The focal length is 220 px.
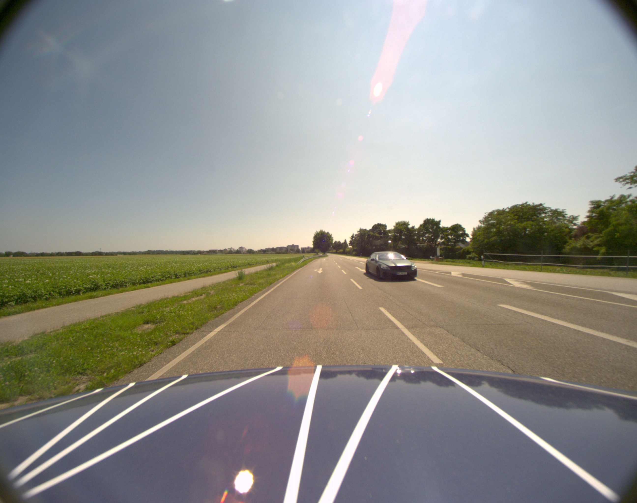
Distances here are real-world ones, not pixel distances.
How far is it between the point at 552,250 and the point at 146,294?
66.3 meters

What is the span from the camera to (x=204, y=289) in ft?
34.2

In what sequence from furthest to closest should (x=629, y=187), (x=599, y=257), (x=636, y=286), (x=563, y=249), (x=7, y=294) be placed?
(x=563, y=249) > (x=599, y=257) > (x=629, y=187) > (x=636, y=286) > (x=7, y=294)

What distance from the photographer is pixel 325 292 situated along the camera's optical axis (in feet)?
30.1

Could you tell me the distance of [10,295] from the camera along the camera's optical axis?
299 inches

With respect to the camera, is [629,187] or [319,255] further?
[319,255]

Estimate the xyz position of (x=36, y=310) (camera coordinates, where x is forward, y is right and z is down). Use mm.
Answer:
(7122, -9019, 1810)

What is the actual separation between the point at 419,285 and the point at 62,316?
12614mm

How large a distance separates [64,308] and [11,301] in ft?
5.66

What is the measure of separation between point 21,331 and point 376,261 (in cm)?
1328

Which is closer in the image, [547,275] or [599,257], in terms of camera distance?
[547,275]

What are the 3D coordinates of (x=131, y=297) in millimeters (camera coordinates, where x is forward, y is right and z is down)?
(9486, -7975, 1843)

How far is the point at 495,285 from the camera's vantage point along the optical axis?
9438 millimetres

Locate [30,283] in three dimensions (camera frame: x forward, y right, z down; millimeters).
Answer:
(10231, -13245, 1348)

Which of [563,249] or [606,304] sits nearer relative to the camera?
[606,304]

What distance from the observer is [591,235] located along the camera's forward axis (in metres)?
39.5

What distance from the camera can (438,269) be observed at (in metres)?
17.9

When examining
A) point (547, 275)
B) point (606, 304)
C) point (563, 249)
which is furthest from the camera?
point (563, 249)

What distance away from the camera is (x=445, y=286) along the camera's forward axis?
9.39 meters

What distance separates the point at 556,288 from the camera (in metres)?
8.32

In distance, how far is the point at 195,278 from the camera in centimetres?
1564

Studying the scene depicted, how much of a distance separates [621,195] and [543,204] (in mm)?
20378

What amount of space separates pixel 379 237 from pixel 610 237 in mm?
50949
